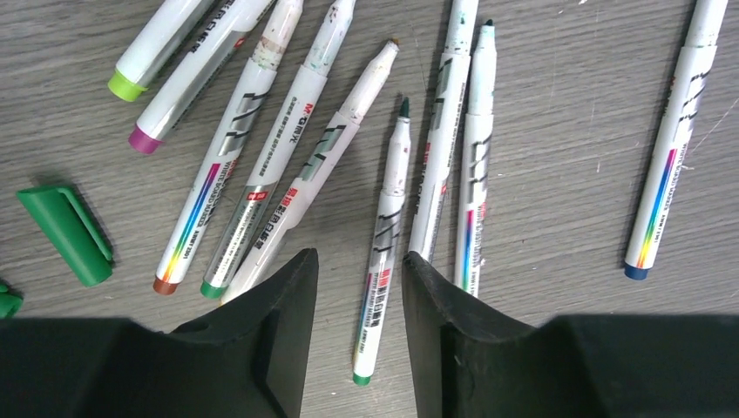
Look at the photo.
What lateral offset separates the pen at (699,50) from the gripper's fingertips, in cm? Right: 12.4cm.
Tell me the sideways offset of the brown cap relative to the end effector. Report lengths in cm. Left: 7.7cm.
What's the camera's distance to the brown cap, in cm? 14.9cm.
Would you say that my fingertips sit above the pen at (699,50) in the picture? No.
